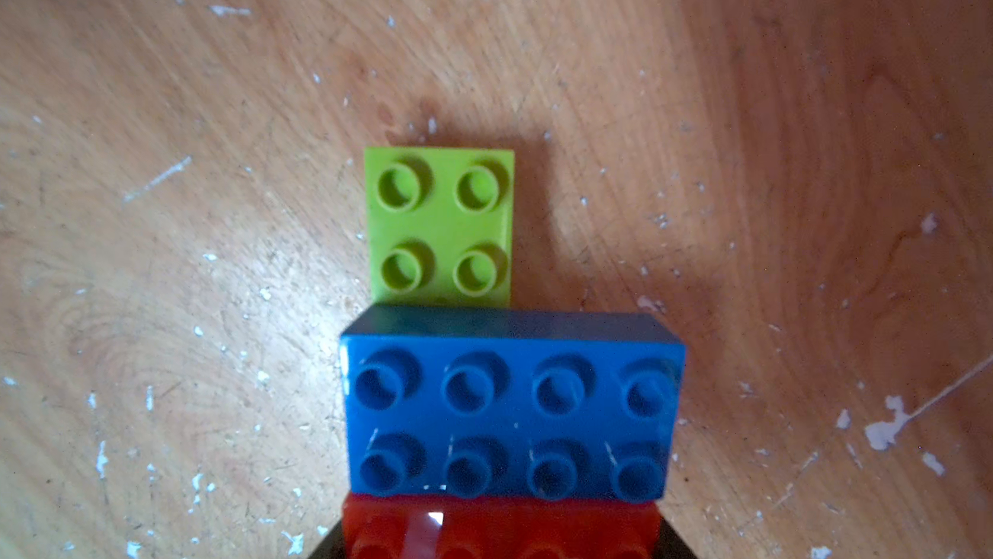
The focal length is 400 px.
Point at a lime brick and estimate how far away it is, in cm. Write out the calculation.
Pixel: (439, 227)
Edges: (367, 225), (512, 228)
Span in pixels = sqrt((512 - 367)^2 + (228 - 225)^2) = 145 px
Actual span: about 3.0 cm
Depth = focal length * actual span / span in pixels = 400 * 3.0 / 145 = 8.3 cm
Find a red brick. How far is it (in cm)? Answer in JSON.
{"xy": [536, 536], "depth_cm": 7.4}
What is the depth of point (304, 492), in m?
0.12
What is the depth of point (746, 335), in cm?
11.5
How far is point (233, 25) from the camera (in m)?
0.10
